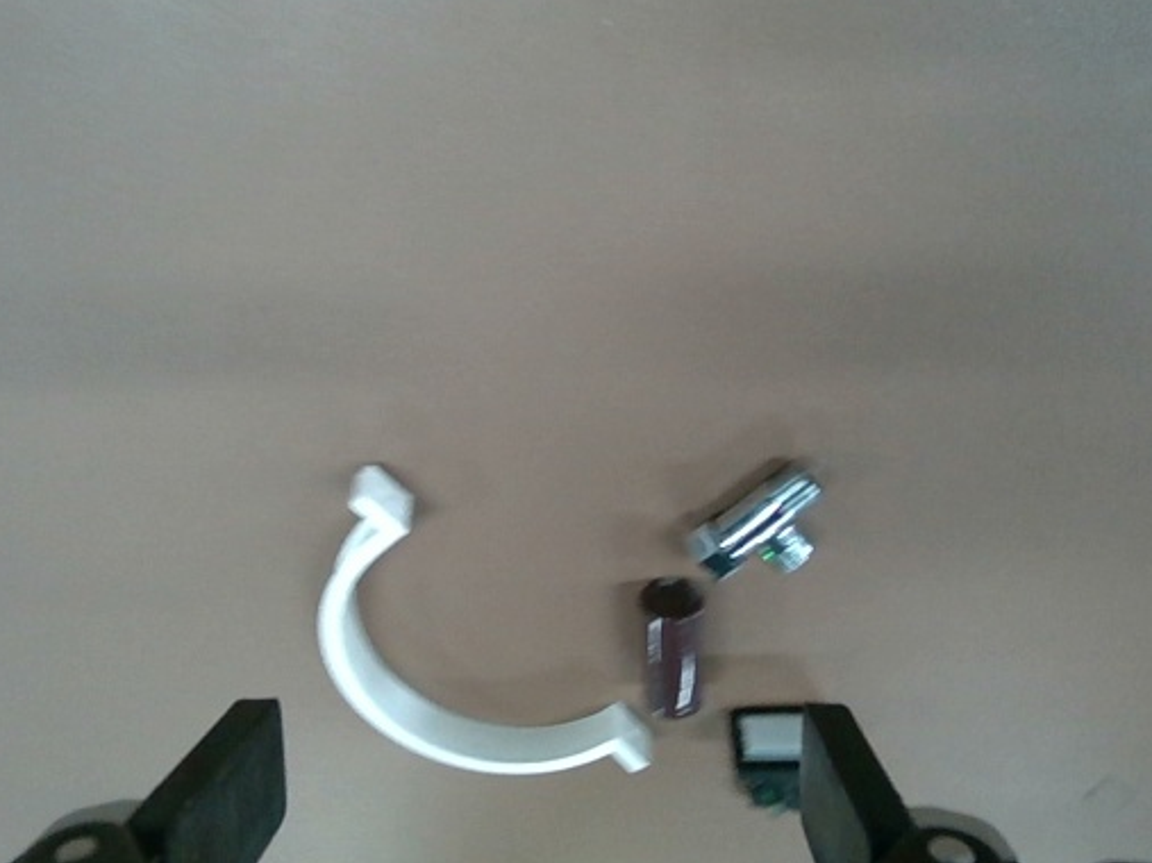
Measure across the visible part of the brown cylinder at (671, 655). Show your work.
Physical size ≈ 6.5 cm
Edges: (671, 577), (671, 716)
Size in the image = 716 - 577 = 139 px
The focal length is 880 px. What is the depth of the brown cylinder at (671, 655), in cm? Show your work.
Depth = focal length · physical size / size in the image = 880 · 6.5 / 139 = 41.2 cm
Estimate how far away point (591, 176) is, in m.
0.322
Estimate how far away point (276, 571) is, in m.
0.408
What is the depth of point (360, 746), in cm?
46.1
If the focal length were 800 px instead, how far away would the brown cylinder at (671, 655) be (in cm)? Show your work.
Depth = focal length · physical size / size in the image = 800 · 6.5 / 139 = 37.4 cm
